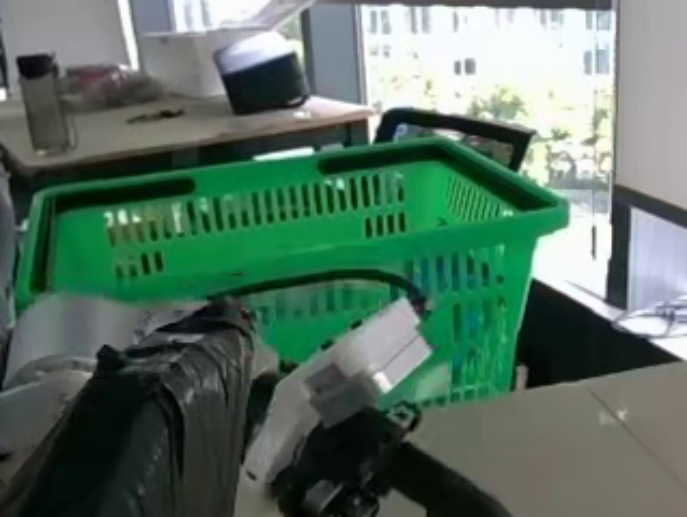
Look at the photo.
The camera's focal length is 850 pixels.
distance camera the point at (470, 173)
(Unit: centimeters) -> 78.8 cm
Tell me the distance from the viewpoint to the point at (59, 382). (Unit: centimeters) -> 36.1 cm
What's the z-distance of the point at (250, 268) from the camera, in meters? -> 0.602 m
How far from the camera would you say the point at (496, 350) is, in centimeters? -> 66.3 cm
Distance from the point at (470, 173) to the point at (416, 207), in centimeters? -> 8.4 cm
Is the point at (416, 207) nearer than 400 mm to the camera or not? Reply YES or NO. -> NO
